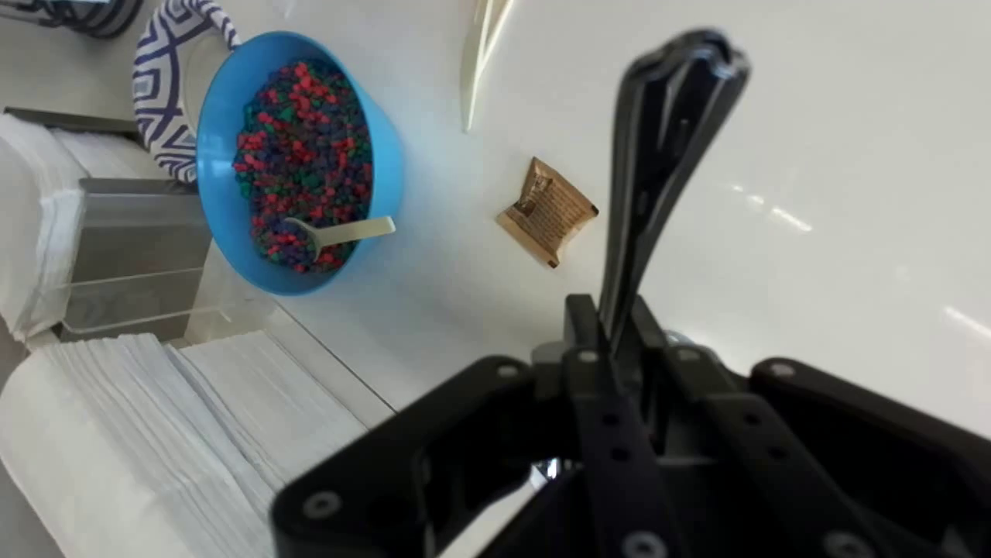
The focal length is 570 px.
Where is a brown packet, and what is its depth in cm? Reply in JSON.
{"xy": [552, 211], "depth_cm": 36.1}
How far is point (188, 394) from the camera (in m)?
0.397
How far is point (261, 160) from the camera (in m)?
0.435
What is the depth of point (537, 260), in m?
0.378
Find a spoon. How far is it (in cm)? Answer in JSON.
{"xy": [373, 227], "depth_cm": 34.1}
